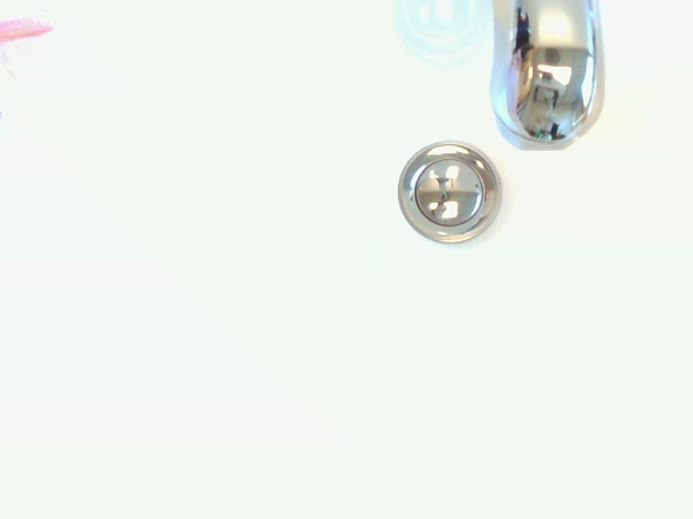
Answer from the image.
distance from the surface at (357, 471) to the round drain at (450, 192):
17.5cm.
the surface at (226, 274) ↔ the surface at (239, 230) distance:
2.8cm.
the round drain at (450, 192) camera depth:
48.4cm.
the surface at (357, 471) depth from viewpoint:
48.5cm.
